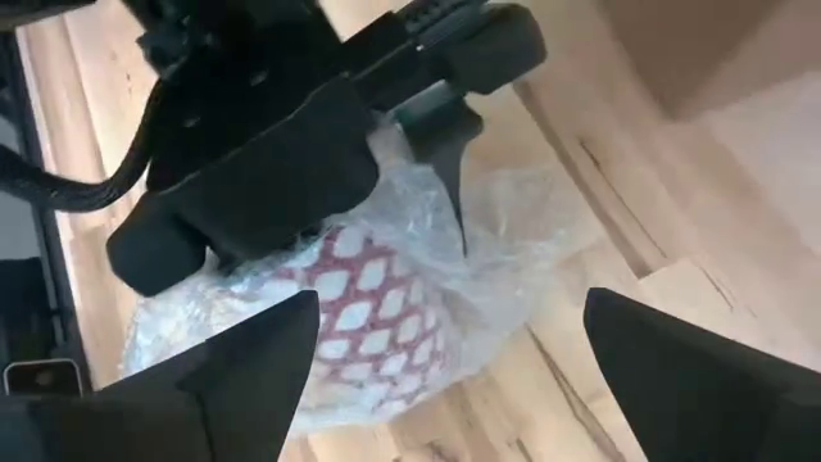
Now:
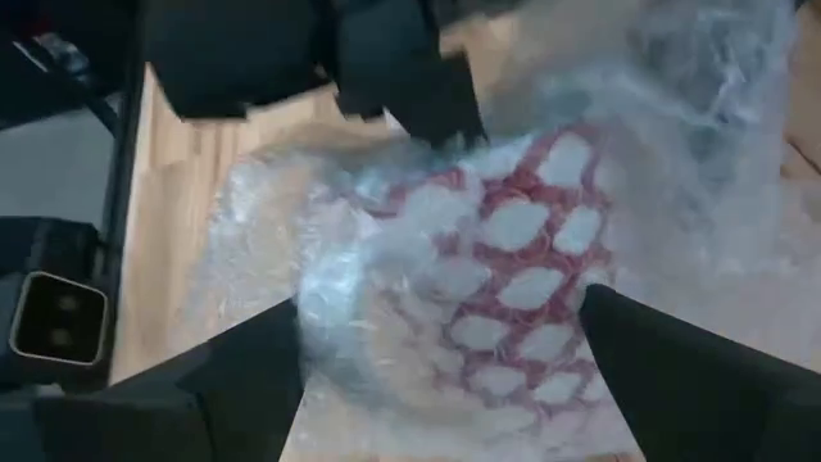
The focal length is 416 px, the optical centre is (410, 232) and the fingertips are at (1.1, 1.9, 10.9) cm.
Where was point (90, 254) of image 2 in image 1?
[48, 324]
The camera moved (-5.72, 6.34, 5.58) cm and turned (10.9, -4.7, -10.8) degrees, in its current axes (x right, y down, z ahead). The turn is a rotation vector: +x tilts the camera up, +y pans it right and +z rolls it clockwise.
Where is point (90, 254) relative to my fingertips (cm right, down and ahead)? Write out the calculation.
In image 1: (48, 324)
Lens distortion: small
With the camera's turn undone = (48, 324) rotated by (-10.9, 4.7, 10.8) degrees = (72, 335)
Disparity in y = 335 - 254 = 81 px
Pixels from centre = 335 - 232 = 103 px
Depth = (focal length * move down - pixels from centre * move ahead) / disparity = (416 * 6.34 - 103 * 5.58) / 81 = (2637.44 - 574.74) / 81 = 2062.7 / 81 = 25.5 cm
Right of the camera: about -19.9 cm
Down from the camera: about 1.3 cm
From the fingertips = (right, down, depth) - fingertips = (-19.9, 1.3, 25.5) - (1.1, 1.9, 10.9) = (-21.0, -0.6, 14.6) cm
Would closing now pinch that exact spot? no
